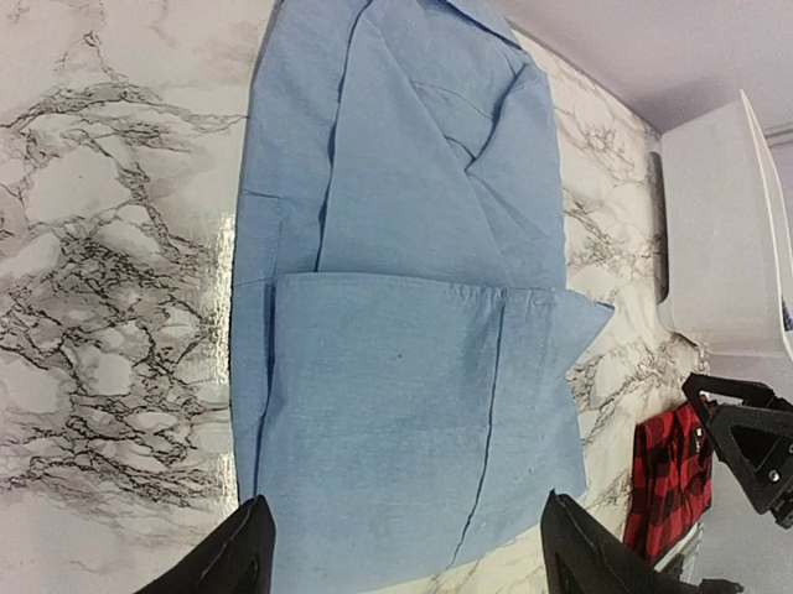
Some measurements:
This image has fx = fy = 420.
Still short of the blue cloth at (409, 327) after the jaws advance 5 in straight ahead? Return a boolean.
True
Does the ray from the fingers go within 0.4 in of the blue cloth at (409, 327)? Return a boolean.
False
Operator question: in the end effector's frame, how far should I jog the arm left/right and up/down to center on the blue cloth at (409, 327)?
Right by 0.1 in, down by 1.1 in
